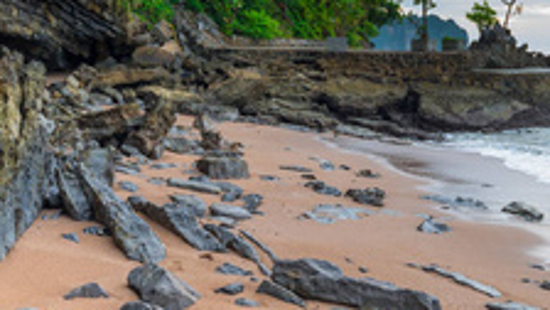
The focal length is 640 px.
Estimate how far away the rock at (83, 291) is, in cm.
421.9
